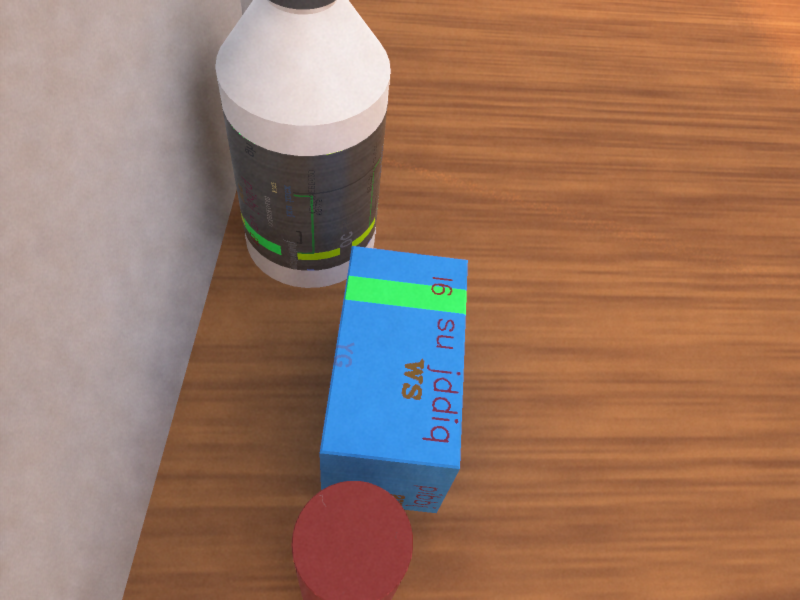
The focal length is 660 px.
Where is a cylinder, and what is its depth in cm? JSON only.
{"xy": [351, 543], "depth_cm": 19.3}
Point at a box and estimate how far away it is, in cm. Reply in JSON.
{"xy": [398, 377], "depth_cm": 23.9}
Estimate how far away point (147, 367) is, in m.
0.24
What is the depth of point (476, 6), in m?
0.46
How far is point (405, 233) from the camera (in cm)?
34.9
